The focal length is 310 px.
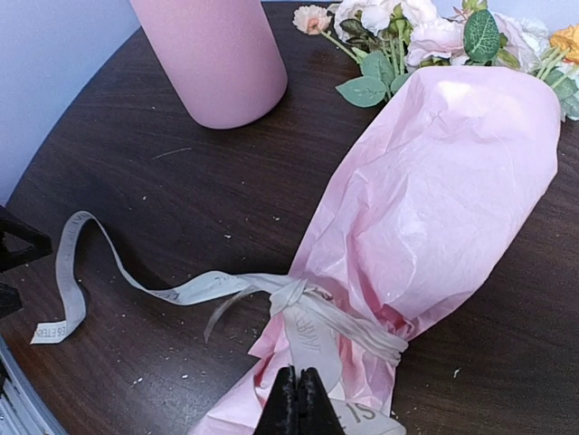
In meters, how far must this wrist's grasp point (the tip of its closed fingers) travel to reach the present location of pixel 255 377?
0.10

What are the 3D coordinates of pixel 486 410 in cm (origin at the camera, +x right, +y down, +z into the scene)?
(14.5, 14.6, 16.7)

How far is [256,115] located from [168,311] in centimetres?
21.1

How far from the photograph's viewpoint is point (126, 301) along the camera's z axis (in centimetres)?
26.6

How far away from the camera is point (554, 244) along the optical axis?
0.673ft

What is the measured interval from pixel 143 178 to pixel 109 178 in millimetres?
62

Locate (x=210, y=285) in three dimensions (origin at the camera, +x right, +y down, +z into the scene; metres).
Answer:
(-0.070, 0.058, 0.248)

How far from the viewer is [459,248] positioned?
14.7 centimetres

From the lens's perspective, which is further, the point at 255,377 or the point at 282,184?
the point at 282,184

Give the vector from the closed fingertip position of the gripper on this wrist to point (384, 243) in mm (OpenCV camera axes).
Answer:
(49, -39, 74)

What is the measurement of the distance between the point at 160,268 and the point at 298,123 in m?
0.20

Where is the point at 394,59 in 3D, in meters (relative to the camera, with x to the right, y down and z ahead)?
(0.095, -0.147, 0.254)

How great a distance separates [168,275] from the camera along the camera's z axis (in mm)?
268

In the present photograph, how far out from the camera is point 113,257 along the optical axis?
0.29 meters

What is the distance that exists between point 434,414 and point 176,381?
0.21m

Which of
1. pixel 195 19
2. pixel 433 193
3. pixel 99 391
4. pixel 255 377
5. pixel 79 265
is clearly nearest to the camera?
pixel 433 193

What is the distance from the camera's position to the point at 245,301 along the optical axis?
0.24m

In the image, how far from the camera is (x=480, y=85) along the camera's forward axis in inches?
6.18

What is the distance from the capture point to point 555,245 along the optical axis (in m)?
0.20

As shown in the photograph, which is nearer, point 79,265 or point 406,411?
point 406,411

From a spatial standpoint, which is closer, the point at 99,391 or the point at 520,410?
the point at 520,410

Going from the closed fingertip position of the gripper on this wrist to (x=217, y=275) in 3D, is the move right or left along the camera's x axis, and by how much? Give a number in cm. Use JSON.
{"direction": "left", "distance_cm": 6.5}

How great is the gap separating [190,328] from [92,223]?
0.637 feet

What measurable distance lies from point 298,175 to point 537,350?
0.26m

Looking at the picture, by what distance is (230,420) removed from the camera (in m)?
0.16

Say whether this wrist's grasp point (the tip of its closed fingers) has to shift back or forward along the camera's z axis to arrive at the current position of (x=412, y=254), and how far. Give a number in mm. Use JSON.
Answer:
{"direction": "forward", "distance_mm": 63}

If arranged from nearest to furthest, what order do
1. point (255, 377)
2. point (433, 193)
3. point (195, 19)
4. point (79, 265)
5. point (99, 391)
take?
point (433, 193) → point (255, 377) → point (195, 19) → point (99, 391) → point (79, 265)
